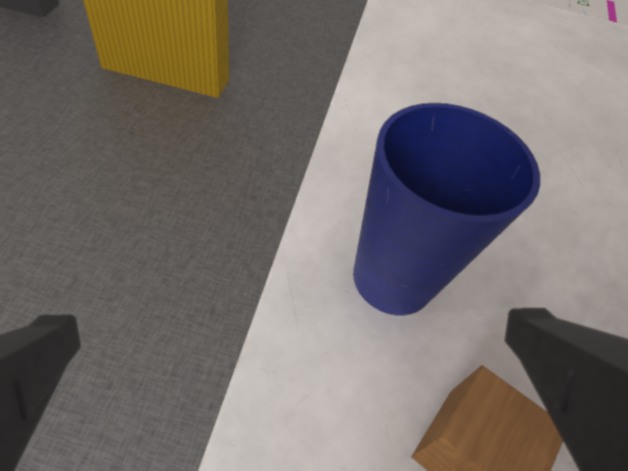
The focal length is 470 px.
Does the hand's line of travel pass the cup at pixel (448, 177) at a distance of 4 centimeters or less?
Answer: Nope
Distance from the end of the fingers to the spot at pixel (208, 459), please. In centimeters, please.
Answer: The Euclidean distance from the gripper fingertips to the spot at pixel (208, 459) is 14.1 centimeters.
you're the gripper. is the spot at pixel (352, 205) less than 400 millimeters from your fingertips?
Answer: Yep
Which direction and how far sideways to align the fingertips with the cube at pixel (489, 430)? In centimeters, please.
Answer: Lining my fingers up with the cube at pixel (489, 430) takes a sideways move of 8.3 centimeters to the right.
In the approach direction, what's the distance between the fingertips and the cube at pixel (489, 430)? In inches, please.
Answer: Depth-wise, along the approach, the cube at pixel (489, 430) lies in front of the fingers by 2.5 inches.
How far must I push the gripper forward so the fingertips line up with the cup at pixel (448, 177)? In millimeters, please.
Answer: In the gripper's forward direction, the gap from the tips to the cup at pixel (448, 177) measures 144 millimeters.
